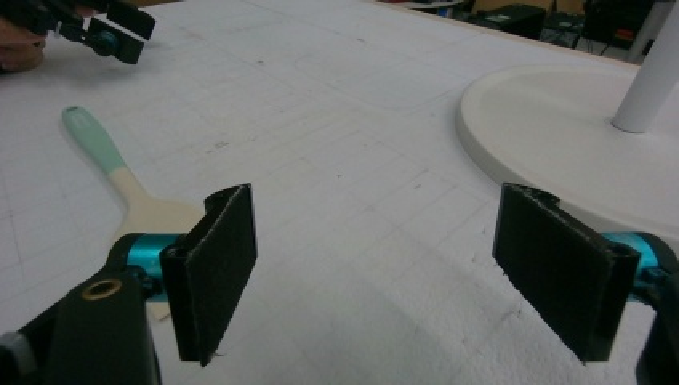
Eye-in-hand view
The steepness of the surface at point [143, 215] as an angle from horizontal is 2 degrees.
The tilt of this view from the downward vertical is 49 degrees.
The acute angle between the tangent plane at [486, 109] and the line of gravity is 88 degrees.
